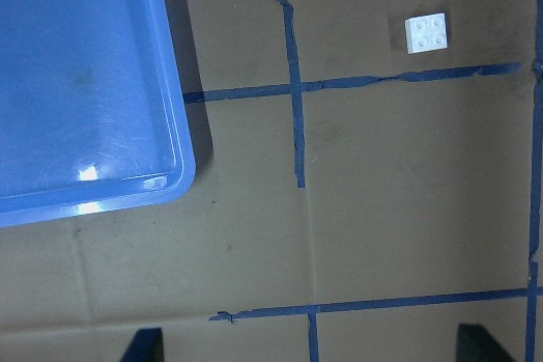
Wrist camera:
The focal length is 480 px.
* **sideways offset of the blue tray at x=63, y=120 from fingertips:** 222mm left
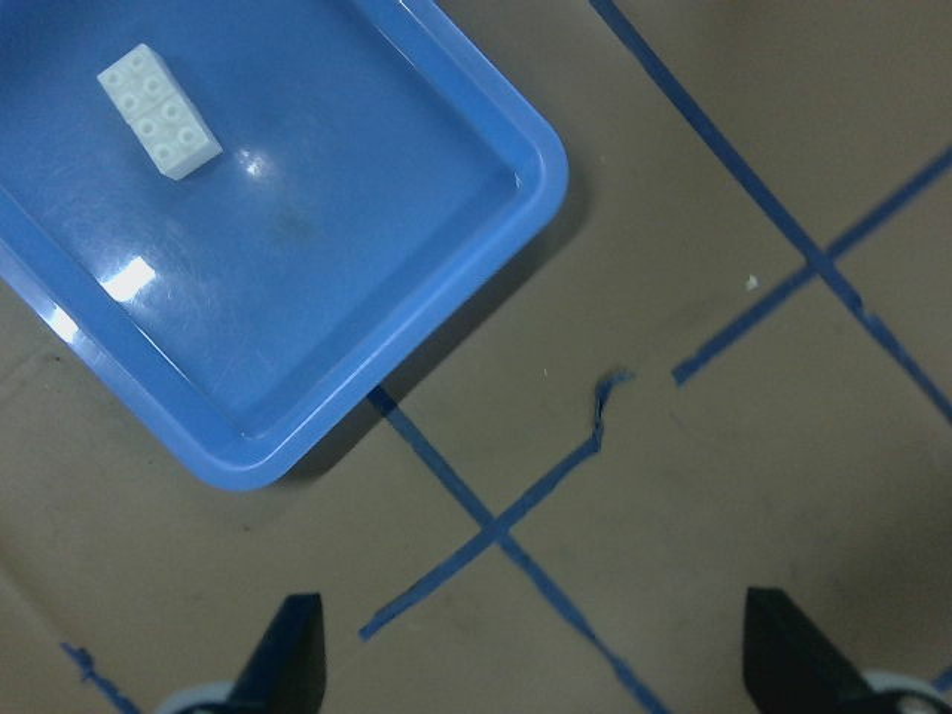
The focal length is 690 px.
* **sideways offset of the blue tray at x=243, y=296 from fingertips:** 148mm left
